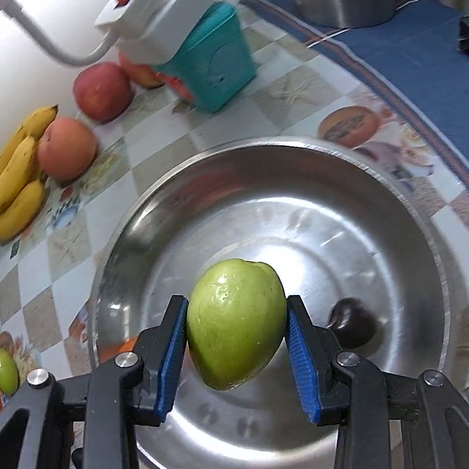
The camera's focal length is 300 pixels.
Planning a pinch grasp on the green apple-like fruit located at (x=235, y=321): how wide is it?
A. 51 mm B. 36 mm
B.
